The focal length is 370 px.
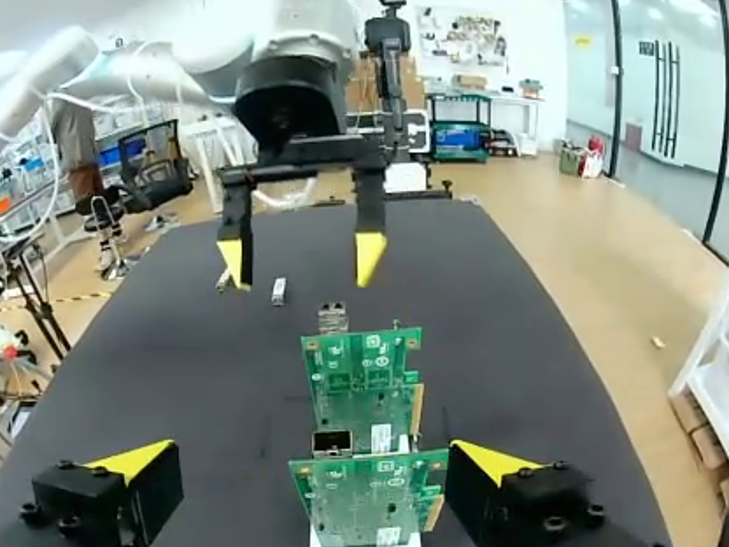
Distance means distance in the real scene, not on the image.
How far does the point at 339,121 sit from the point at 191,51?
0.214 m

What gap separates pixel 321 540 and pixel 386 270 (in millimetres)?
391

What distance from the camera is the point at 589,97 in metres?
3.399

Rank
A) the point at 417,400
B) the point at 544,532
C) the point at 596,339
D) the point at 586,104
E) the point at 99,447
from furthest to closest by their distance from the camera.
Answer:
1. the point at 586,104
2. the point at 596,339
3. the point at 99,447
4. the point at 417,400
5. the point at 544,532

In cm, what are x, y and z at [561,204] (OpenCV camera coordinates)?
(156.9, -58.5, 262.1)

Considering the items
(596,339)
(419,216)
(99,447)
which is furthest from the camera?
(596,339)

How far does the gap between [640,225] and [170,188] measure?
3.413 meters

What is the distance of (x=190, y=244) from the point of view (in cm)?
66.4

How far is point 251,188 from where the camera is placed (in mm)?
294

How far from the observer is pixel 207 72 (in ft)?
1.079

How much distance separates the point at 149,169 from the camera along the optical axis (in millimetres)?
2092

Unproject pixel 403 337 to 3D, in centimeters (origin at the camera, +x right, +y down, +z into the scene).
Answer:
(2.1, 3.3, 19.3)

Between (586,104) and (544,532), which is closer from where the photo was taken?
(544,532)

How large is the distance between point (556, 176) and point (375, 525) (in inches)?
149.40

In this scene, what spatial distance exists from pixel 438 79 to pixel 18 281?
400.9cm

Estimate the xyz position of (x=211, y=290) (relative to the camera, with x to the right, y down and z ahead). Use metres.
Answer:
(-0.227, 0.022, 0.518)

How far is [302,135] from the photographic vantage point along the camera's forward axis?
0.870 ft

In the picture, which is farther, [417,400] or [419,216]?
[419,216]

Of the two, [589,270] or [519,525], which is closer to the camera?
[519,525]

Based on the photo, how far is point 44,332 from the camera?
120.0 centimetres

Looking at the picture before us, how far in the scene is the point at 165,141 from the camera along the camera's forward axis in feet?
7.117

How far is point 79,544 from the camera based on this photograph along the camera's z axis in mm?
38

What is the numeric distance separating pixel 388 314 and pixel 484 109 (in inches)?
155.46
